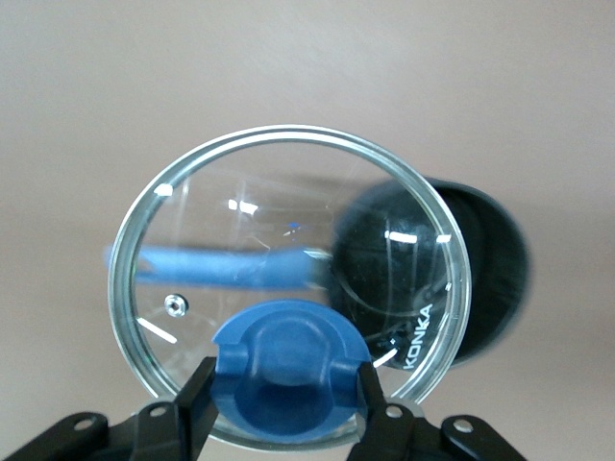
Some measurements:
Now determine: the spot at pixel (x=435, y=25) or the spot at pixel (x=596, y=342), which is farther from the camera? the spot at pixel (x=596, y=342)
